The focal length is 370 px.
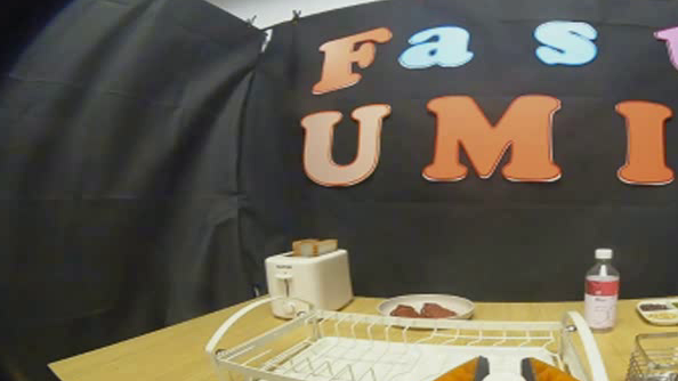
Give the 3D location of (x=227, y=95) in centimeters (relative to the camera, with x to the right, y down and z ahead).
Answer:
(-42.0, -37.8, 125.3)

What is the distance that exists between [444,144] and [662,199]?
1.920ft

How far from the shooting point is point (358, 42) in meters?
1.13

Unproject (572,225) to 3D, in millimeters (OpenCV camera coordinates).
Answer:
(543, 88, 750)

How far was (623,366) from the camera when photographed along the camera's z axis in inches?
13.36

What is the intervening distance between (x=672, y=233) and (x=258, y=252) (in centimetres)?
119.9

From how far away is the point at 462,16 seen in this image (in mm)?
975

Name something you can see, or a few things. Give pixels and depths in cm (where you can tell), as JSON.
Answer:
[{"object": "small divided tray", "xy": [675, 311], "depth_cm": 47.1}, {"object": "toaster", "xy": [308, 277], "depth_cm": 72.8}, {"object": "white dish rack", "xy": [393, 353], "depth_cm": 52.8}, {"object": "wire basket", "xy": [670, 371]}, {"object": "bottle", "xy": [602, 291], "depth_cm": 47.9}]

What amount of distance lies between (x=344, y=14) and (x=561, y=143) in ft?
2.91

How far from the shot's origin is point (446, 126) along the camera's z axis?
94.0 centimetres

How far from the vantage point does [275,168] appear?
1197mm

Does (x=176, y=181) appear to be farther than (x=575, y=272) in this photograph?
Yes

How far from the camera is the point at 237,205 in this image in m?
1.26

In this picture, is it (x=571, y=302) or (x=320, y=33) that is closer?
(x=571, y=302)

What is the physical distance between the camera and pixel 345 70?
1.13 meters

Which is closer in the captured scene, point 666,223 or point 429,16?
point 666,223

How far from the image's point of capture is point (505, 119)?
2.847ft

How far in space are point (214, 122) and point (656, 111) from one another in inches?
52.07
